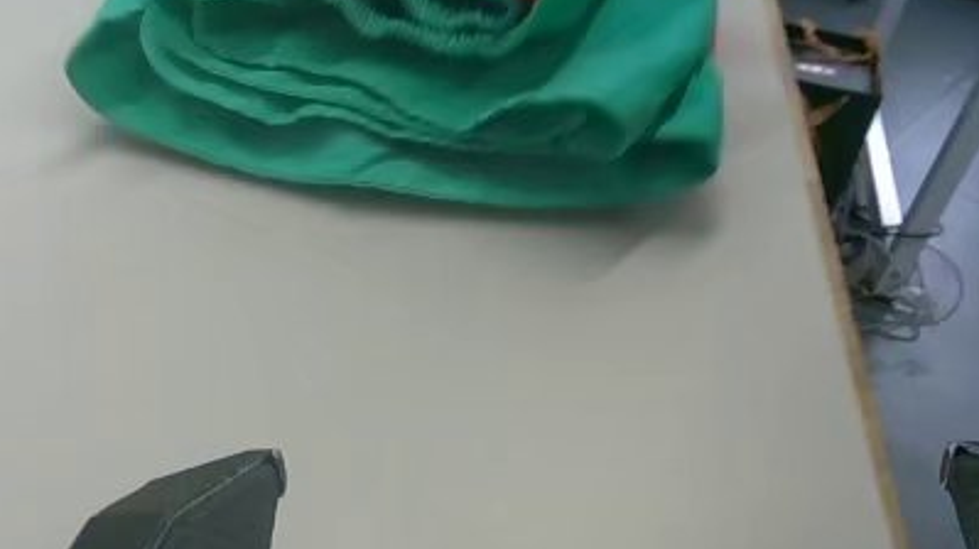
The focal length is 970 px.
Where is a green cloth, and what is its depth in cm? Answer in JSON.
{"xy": [271, 55], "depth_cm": 33.1}
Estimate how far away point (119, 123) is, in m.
0.332
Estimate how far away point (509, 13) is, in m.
0.329
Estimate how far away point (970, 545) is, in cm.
9.7
